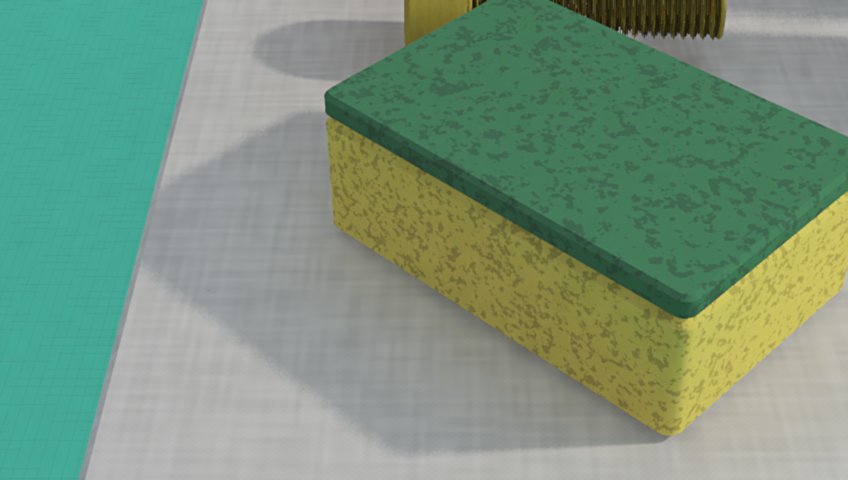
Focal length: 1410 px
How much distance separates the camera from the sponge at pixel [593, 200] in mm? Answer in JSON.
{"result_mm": 273}
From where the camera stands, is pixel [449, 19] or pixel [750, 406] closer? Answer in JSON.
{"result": "pixel [750, 406]"}
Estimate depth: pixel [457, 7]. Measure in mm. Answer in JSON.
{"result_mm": 361}
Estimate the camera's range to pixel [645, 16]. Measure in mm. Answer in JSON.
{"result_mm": 368}
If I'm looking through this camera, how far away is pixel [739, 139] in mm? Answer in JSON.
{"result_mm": 288}
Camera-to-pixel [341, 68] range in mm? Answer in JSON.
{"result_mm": 381}
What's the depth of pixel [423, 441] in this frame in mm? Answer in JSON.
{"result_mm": 277}
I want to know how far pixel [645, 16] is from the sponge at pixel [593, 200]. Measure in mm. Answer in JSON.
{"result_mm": 110}
